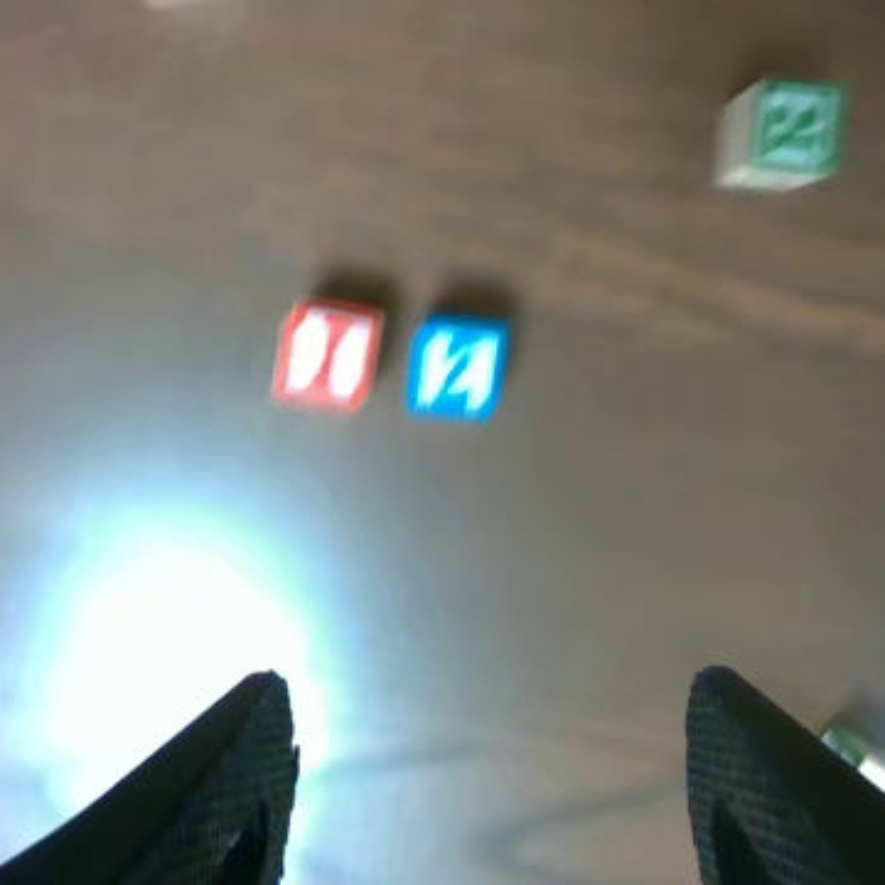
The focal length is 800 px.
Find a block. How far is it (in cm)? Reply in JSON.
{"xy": [778, 136], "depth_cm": 27.1}
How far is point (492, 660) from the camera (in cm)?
32.5
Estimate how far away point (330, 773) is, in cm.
32.8
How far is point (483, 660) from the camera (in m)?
0.325
